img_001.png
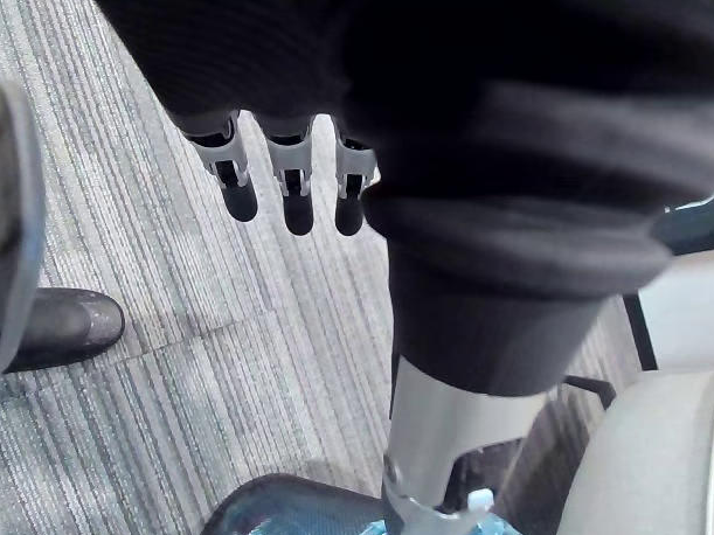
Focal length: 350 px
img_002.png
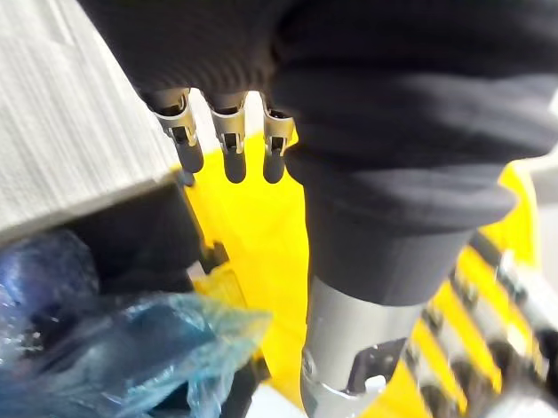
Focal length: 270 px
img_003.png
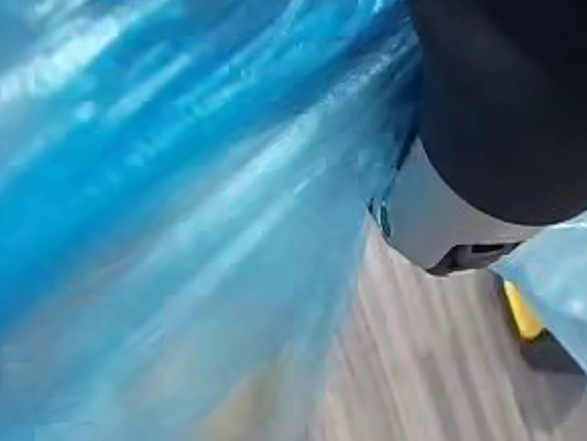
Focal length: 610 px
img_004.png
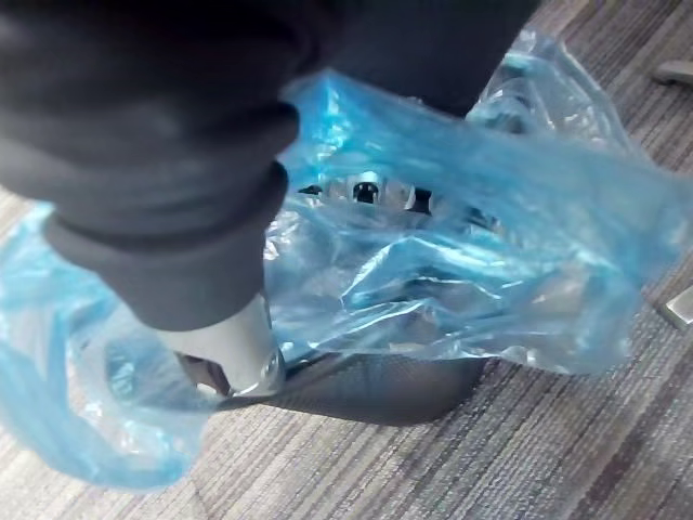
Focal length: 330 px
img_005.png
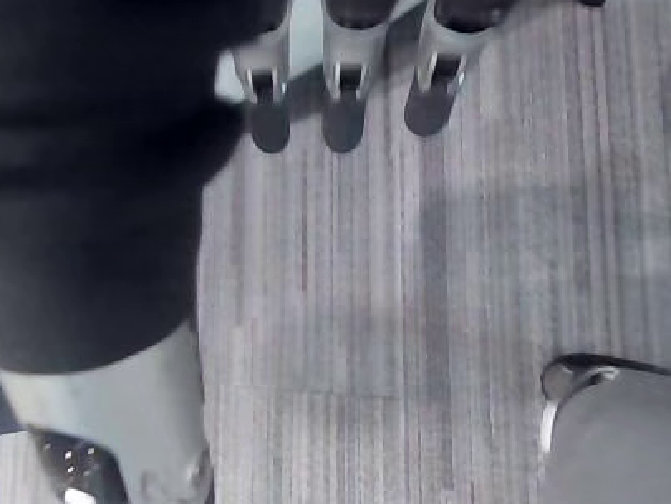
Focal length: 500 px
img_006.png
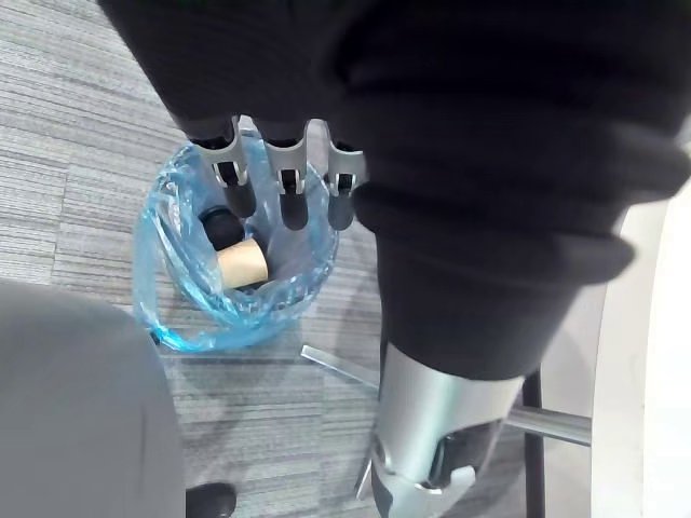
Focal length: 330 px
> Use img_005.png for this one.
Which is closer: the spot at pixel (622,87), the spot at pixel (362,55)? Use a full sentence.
Of the spot at pixel (622,87) and the spot at pixel (362,55), the one in front from the camera's view is the spot at pixel (362,55).
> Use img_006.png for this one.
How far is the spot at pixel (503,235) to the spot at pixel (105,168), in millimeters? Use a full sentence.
The real-world distance between the spot at pixel (503,235) and the spot at pixel (105,168) is approximately 645 mm.
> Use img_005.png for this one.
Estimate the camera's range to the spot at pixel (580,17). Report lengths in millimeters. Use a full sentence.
From where the picture was taken, the spot at pixel (580,17) is about 618 mm away.
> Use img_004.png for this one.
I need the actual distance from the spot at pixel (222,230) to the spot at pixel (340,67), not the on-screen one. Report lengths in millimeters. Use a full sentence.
In the real scene, the spot at pixel (222,230) and the spot at pixel (340,67) are separated by 83 mm, point to point.
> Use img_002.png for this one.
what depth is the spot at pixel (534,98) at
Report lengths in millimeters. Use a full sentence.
The spot at pixel (534,98) has a depth from the camera of 52 mm.
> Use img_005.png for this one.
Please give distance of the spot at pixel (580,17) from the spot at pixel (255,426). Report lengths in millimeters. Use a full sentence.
As the crow flies, the spot at pixel (580,17) to the spot at pixel (255,426) is 669 mm.
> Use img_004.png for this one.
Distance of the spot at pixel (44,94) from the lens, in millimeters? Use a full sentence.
The spot at pixel (44,94) has a depth from the camera of 43 mm.
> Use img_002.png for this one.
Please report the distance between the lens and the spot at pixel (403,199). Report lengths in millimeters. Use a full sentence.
The z-distance from the camera to the spot at pixel (403,199) is 62 mm.
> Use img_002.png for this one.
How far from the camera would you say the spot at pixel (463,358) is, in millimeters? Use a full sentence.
From the lens, the spot at pixel (463,358) is about 129 mm away.
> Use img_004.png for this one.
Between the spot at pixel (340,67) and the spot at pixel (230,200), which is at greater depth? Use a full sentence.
Of the spot at pixel (340,67) and the spot at pixel (230,200), the one with the larger depth is the spot at pixel (340,67).
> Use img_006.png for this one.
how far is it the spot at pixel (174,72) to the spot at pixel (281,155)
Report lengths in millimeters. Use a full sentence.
The vector from the spot at pixel (174,72) to the spot at pixel (281,155) has a length of 79 mm.
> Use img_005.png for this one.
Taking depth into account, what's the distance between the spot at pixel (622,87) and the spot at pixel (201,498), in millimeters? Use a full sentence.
Between the spot at pixel (622,87) and the spot at pixel (201,498), the distance is 640 mm.
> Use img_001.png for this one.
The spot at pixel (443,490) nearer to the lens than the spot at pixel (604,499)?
yep
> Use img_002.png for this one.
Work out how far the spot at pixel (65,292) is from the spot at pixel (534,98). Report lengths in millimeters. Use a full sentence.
The actual distance between the spot at pixel (65,292) and the spot at pixel (534,98) is close to 496 mm.
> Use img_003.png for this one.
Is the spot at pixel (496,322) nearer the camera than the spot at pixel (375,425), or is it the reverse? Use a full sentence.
Comparing the spot at pixel (496,322) and the spot at pixel (375,425), the smaller distance from the camera belongs to the spot at pixel (375,425).
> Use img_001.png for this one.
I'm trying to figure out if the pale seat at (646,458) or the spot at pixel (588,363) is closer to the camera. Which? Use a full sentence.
Checking the pale seat at (646,458) against the spot at pixel (588,363), the one with less depth is the pale seat at (646,458).
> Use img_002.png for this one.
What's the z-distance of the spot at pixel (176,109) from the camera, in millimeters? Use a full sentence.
The z-distance from the camera to the spot at pixel (176,109) is 137 mm.
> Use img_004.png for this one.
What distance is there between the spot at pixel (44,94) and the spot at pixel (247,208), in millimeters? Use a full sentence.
A straight line from the spot at pixel (44,94) to the spot at pixel (247,208) would be 33 mm long.
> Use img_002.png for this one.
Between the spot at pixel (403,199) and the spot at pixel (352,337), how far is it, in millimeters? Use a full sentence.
The 3D distance between the spot at pixel (352,337) and the spot at pixel (403,199) comes to 50 mm.
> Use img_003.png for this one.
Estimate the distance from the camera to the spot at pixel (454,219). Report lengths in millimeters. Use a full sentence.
The distance between the lens and the spot at pixel (454,219) is 91 mm.
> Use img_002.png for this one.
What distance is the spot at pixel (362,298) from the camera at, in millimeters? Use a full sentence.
Seen from the camera, the spot at pixel (362,298) lies at a depth of 79 mm.
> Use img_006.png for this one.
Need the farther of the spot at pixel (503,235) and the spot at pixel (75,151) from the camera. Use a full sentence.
Between the spot at pixel (75,151) and the spot at pixel (503,235), the one that lies farther from the camera is the spot at pixel (75,151).
